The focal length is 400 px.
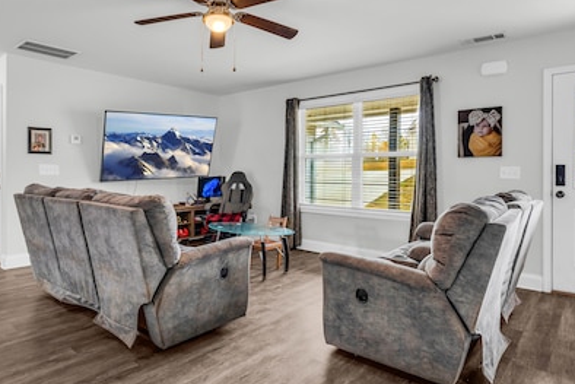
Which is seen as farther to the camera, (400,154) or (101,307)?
(400,154)

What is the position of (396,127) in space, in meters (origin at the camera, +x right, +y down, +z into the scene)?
(1.32, -0.80, 5.01)

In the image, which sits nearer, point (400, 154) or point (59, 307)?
point (59, 307)

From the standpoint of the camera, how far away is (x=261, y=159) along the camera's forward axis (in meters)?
6.27

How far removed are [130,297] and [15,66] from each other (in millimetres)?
3499

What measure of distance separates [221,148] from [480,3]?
4582 mm

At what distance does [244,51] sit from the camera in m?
4.30

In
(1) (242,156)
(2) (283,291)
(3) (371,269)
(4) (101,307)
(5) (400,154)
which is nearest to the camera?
(3) (371,269)

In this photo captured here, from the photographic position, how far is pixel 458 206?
2.12 metres

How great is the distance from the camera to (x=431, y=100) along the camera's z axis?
178 inches

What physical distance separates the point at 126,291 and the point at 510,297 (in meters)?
2.93

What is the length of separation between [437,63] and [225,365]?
3852 millimetres

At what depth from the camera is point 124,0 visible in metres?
2.94

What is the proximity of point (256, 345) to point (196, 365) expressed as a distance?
0.45m

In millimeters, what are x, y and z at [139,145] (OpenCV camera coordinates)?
(-2074, -658, 5395)

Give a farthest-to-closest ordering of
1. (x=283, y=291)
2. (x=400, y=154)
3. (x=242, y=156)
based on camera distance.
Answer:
(x=242, y=156)
(x=400, y=154)
(x=283, y=291)

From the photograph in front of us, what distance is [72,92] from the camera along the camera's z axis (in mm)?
4868

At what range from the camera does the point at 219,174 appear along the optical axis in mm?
6894

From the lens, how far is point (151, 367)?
2.36m

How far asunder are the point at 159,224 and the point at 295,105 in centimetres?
370

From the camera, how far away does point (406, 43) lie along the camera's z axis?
411cm

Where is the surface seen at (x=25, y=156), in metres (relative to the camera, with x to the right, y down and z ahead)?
(-3.09, -0.42, 4.46)

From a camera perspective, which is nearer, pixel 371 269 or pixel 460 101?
pixel 371 269
